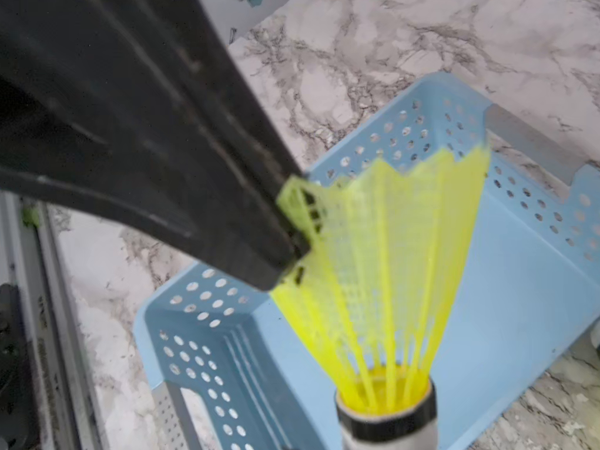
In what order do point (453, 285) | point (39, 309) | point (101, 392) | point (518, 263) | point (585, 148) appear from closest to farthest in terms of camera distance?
point (453, 285)
point (518, 263)
point (585, 148)
point (101, 392)
point (39, 309)

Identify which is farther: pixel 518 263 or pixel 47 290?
pixel 47 290

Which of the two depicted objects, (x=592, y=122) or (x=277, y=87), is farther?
(x=277, y=87)

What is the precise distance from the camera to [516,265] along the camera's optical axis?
0.921ft

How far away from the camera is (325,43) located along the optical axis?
1.736 ft

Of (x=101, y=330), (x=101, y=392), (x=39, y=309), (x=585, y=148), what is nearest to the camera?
(x=585, y=148)

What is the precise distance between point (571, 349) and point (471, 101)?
0.180 metres

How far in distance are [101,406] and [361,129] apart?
0.330m

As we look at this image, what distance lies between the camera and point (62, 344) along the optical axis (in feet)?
1.530

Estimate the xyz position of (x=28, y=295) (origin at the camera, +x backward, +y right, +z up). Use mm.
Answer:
(-515, -298, -78)

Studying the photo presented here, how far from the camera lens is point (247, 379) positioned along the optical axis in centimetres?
33.5

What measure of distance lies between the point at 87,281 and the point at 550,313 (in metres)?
0.471

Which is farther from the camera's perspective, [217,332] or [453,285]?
[217,332]

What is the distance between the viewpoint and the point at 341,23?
0.536 meters

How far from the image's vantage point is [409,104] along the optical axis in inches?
12.30

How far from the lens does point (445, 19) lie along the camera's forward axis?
46.0 centimetres

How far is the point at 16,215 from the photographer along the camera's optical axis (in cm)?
60.8

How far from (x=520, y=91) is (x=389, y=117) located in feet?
0.527

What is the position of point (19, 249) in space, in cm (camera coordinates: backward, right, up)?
(-56.5, -33.4, -3.2)

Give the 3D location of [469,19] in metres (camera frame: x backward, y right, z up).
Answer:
(-0.443, 0.198, 0.220)

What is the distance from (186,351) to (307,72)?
344 millimetres

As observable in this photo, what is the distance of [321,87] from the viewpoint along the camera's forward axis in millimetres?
488

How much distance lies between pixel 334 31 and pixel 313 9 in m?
0.068
